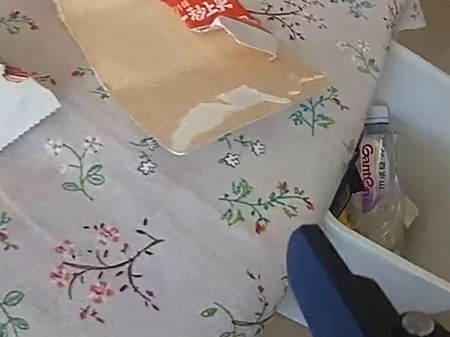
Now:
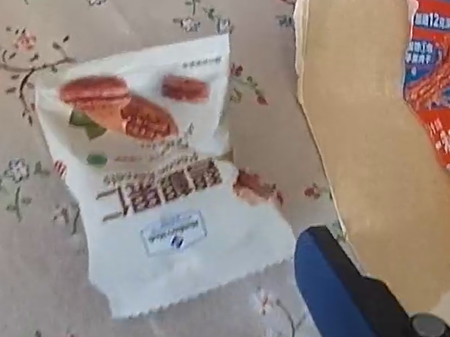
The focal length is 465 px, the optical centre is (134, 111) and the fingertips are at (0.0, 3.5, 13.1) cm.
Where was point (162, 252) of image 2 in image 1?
out of view
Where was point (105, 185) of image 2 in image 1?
out of view
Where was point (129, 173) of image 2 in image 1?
out of view
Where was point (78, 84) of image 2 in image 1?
out of view
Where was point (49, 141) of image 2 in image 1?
out of view
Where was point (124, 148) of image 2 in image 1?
out of view
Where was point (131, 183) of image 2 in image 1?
out of view
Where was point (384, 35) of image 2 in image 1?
out of view
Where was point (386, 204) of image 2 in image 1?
[142, 66]
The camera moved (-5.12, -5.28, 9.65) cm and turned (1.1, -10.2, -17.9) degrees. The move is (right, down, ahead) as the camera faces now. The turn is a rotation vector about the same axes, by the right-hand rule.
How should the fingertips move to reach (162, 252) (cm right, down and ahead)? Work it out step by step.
Same point in image 1: out of view, so can't triangulate
Depth by eye ~ 14.5 cm
Right of the camera ~ 0.9 cm
Down from the camera ~ 4.6 cm
Offset = (right, down, depth) - fingertips = (0.9, 4.6, 14.5) - (0.0, 3.5, 13.1) = (0.9, 1.1, 1.4) cm
Between the fingers? maybe
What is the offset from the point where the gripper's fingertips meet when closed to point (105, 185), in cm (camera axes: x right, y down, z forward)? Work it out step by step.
Same point in image 1: out of view, so can't triangulate
Depth by eye ~ 15.3 cm
Right of the camera = (x - centre x) * depth / focal length = (105 - 134) * 15.3 / 465 = -1.0 cm
Down from the camera = (y - centre y) * depth / focal length = (185 - 111) * 15.3 / 465 = 2.4 cm
Offset = (right, down, depth) - fingertips = (-1.0, 2.4, 15.3) - (0.0, 3.5, 13.1) = (-1.0, -1.1, 2.2) cm
Between the fingers? no
